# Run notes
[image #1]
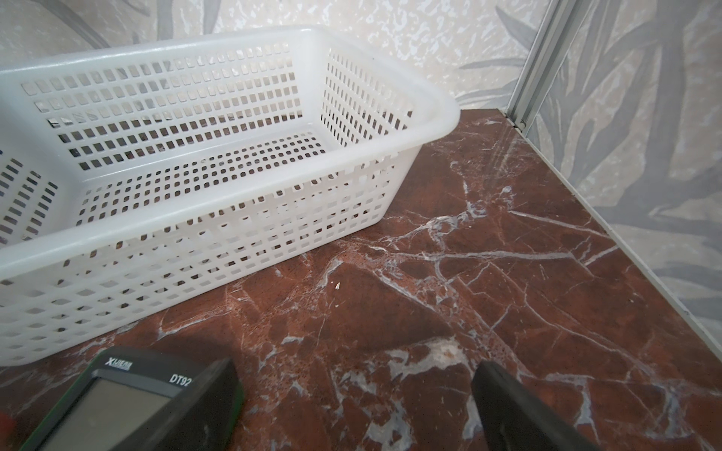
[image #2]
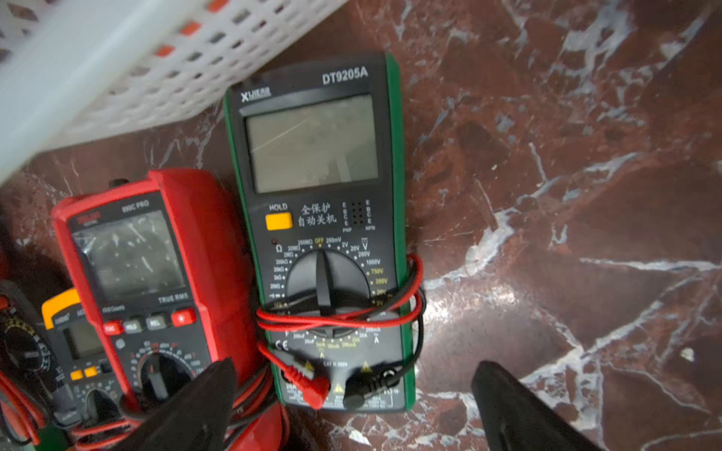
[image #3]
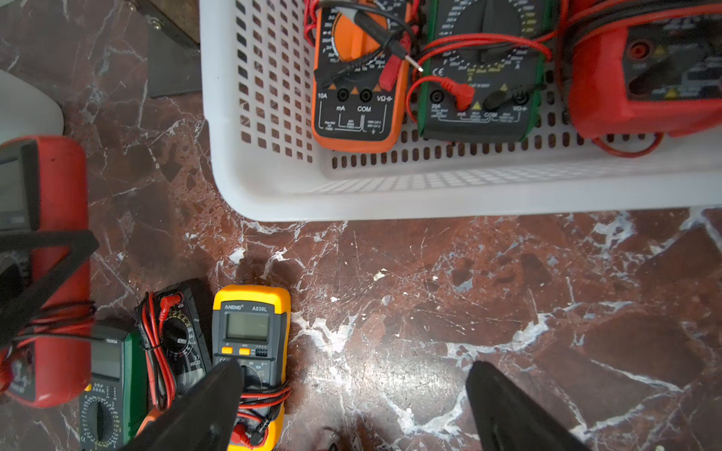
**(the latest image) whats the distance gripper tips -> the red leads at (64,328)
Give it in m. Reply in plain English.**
The gap between the jaw tips and the red leads at (64,328) is about 0.24m.

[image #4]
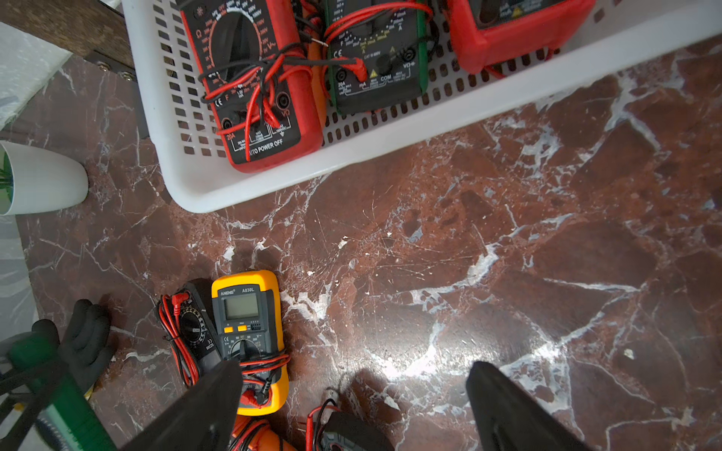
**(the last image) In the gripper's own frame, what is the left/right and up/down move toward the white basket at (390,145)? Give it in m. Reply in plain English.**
For the TCP to aim directly at the white basket at (390,145), the required in-plane correction is 0.02m to the right and 0.06m up.

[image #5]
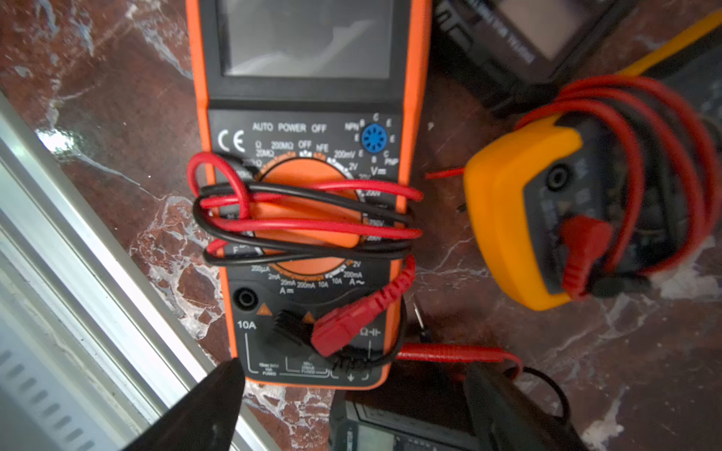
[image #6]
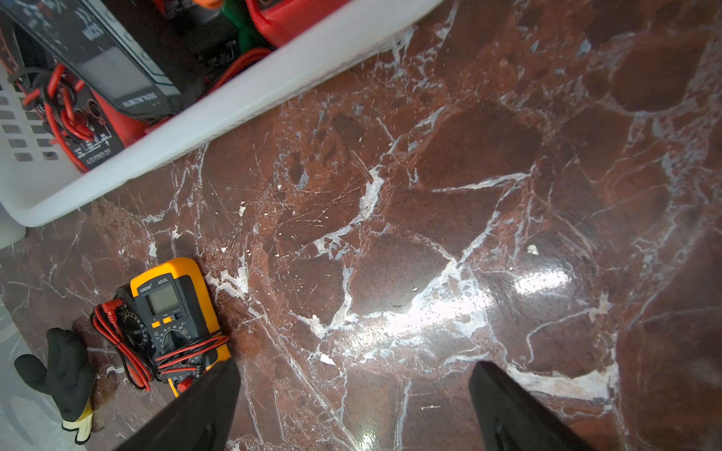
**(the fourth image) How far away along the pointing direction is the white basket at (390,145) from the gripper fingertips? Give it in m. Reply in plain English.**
Along the tool axis, the white basket at (390,145) sits beyond the tool tip by 0.08m.

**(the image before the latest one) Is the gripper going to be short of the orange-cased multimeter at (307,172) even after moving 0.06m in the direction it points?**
no

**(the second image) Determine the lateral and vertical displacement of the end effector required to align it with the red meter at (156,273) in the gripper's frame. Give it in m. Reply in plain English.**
The planar move that aligns the end effector with the red meter at (156,273) is 0.10m to the left and 0.01m up.

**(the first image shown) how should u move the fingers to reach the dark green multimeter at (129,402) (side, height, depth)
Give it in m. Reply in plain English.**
The fingertips will meet the dark green multimeter at (129,402) after a gripper-frame move of 0.11m to the left, 0.05m down and 0.01m forward.

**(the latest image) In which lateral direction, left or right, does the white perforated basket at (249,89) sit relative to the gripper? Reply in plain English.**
With respect to the fingers, the white perforated basket at (249,89) is located on the left.

